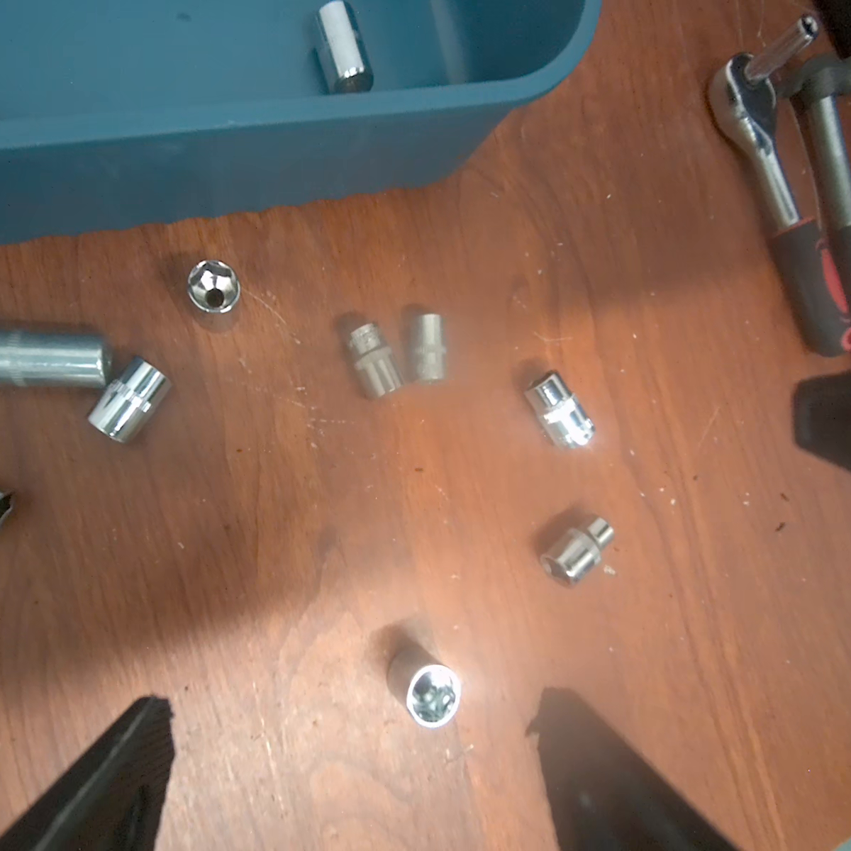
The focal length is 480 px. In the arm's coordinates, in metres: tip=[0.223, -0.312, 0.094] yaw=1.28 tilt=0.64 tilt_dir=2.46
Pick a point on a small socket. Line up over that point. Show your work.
Small socket: pixel (371, 352)
Where the gripper would land: (300, 606)
Offset right in the image ≈ 0.024 m
Offset up in the image ≈ 0.088 m
Image right, in the arm's axes = (cos(yaw), sin(yaw)) = (cos(1.28), sin(1.28)) = (0.287, 0.958)
Image up, in the arm's axes = (-sin(yaw), cos(yaw)) = (-0.958, 0.287)
Move = offset right × image right + offset up × image up = 0.024 × (0.287, 0.958) + 0.088 × (-0.958, 0.287) = (-0.077, 0.048) m
New position = tip + move = (0.223, -0.312) + (-0.077, 0.048) = (0.146, -0.264) m
Distance to move = √((-0.077)² + 0.048²) = 0.091 m
Lined up before moving (within 0.02 m)? 0.091 ≥ 0.02, so no
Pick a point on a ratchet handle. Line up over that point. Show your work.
Ratchet handle: pixel (802, 255)
Where the gripper would land: (300, 606)
Offset right in the image ≈ 0.251 m
Offset up in the image ≈ 0.148 m
Image right, in the arm's axes = (cos(yaw), sin(yaw)) = (cos(1.28), sin(1.28)) = (0.287, 0.958)
Image up, in the arm's axes = (-sin(yaw), cos(yaw)) = (-0.958, 0.287)
Move = offset right × image right + offset up × image up = 0.251 × (0.287, 0.958) + 0.148 × (-0.958, 0.287) = (-0.070, 0.283) m
New position = tip + move = (0.223, -0.312) + (-0.070, 0.283) = (0.153, -0.029) m
Distance to move = √((-0.070)² + 0.283²) = 0.292 m
Lined up before moving (within 0.02 m)? 0.292 ≥ 0.02, so no
